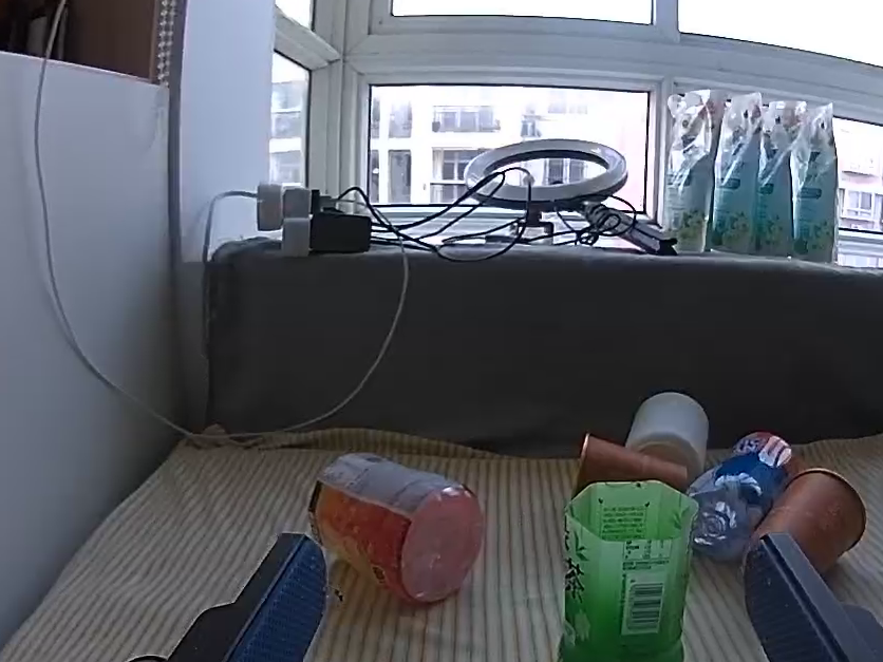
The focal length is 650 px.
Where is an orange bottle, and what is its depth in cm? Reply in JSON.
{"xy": [395, 527], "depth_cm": 37.1}
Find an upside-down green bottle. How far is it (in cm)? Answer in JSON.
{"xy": [622, 601], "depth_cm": 27.3}
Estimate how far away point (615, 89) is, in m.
1.342
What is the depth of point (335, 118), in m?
1.273
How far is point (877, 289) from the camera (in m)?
0.670
